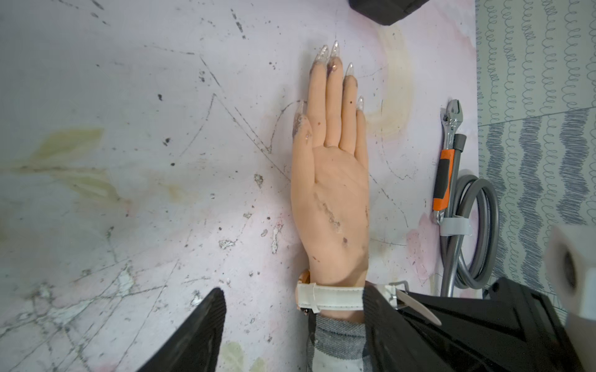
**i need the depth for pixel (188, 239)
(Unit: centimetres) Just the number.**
13.8

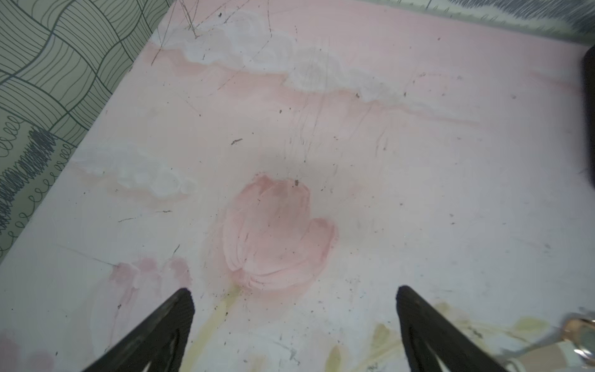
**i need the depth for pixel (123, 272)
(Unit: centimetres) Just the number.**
20.1

